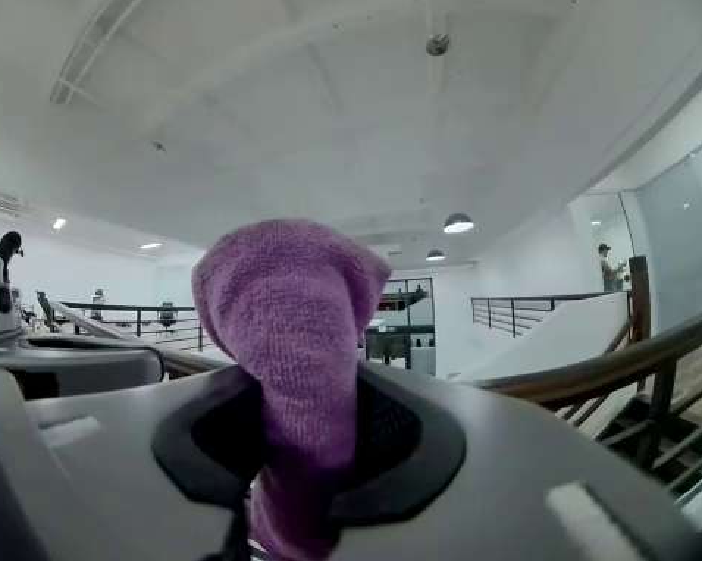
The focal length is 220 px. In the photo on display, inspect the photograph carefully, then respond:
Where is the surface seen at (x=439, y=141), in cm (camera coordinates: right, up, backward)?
(147.3, 211.9, -302.9)

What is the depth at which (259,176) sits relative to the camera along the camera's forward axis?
3.60m

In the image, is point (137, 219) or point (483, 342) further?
point (483, 342)

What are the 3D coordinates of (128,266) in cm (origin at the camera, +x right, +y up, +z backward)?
(-749.1, 22.5, -529.4)

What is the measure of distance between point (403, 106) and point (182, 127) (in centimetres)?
309.5

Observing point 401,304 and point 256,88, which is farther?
point 401,304

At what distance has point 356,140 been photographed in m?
2.99

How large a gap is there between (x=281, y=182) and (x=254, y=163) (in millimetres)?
725

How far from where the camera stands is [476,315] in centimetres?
658.1

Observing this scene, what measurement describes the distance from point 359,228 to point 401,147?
307.5cm

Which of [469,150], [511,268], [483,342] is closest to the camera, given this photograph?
[469,150]

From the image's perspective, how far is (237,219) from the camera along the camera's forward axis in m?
4.30

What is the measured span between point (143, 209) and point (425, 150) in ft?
14.92

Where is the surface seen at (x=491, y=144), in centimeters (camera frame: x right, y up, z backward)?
(238.5, 210.8, -299.1)

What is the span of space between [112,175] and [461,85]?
4.69 m

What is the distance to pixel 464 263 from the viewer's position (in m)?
6.99

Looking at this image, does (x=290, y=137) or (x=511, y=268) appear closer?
(x=290, y=137)

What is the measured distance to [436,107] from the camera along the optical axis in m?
2.40

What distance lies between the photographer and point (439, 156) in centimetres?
335.9

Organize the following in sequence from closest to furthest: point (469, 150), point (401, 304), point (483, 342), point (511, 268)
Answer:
point (469, 150), point (511, 268), point (483, 342), point (401, 304)

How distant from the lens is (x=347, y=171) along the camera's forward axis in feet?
12.19

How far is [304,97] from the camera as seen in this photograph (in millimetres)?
2147

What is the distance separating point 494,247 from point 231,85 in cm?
595.9
